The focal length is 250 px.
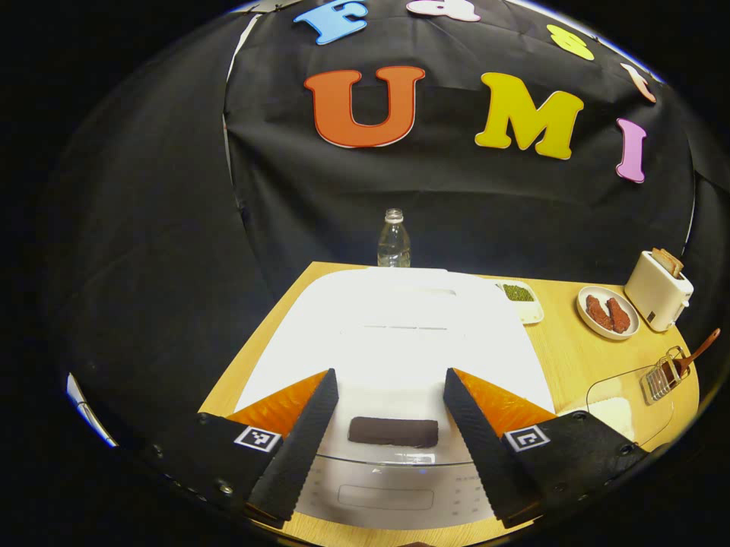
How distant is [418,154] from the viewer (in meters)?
0.540

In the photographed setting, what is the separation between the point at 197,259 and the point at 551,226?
1054 millimetres

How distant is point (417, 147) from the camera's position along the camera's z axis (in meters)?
0.529

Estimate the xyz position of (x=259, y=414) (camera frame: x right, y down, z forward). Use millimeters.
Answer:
(-54, 76, 91)

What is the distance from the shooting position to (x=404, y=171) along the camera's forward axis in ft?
1.879

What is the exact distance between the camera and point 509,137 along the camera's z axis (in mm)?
454

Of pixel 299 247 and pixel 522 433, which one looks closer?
pixel 522 433

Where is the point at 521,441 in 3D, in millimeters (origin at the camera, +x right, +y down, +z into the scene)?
(53, 70, 53)

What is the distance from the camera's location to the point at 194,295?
577mm

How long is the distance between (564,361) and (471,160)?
1.860 feet

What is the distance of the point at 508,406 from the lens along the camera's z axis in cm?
8.7

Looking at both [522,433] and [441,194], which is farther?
[441,194]

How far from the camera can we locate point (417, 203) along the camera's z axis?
24.47 inches

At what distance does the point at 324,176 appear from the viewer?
606mm

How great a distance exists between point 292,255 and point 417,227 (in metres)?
0.415

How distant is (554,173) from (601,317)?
0.464 metres

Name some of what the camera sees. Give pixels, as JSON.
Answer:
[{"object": "white rice cooker", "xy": [401, 334]}, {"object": "water bottle", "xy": [394, 239]}, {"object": "wooden spoon", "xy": [696, 352]}, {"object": "wire chopstick holder", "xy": [658, 380]}, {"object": "dark bar", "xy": [393, 431]}]

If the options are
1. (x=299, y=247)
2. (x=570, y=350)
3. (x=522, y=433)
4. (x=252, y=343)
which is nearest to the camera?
(x=522, y=433)
